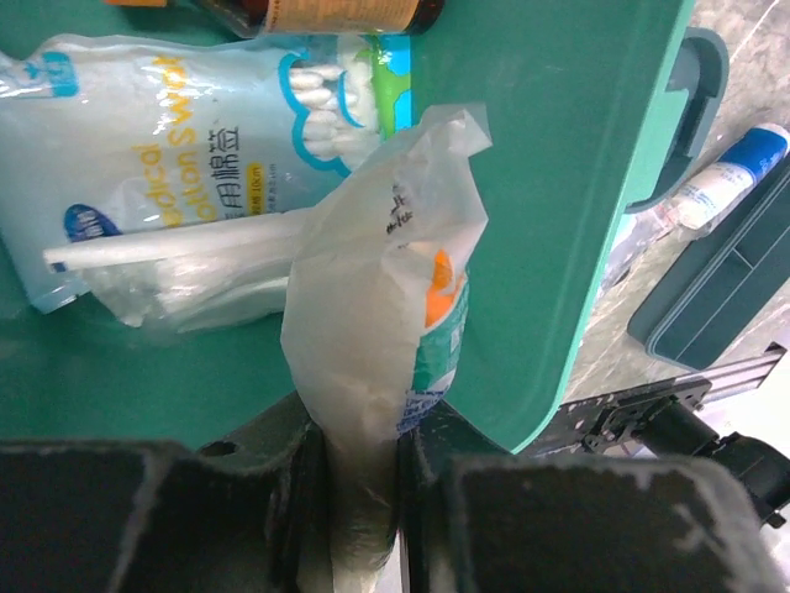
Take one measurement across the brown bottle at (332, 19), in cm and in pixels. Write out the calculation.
Physical size: about 6.7 cm
Opposite edges: (222, 19), (435, 19)
Apparent size = 435 - 222 = 213 px
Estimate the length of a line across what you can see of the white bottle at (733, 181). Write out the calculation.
Physical size: about 3.0 cm
Opposite edges: (717, 161), (744, 194)
Apparent size = sqrt((744 - 717)^2 + (194 - 161)^2) = 43 px
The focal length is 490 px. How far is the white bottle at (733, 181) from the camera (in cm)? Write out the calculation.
Distance from the camera = focal length * physical size / apparent size = 490 * 3.0 / 43 = 34.2 cm
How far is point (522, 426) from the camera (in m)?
0.171
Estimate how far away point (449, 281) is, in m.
0.085
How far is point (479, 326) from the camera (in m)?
0.187
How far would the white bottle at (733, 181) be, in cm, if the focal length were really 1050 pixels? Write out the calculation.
Distance from the camera = focal length * physical size / apparent size = 1050 * 3.0 / 43 = 73.3 cm
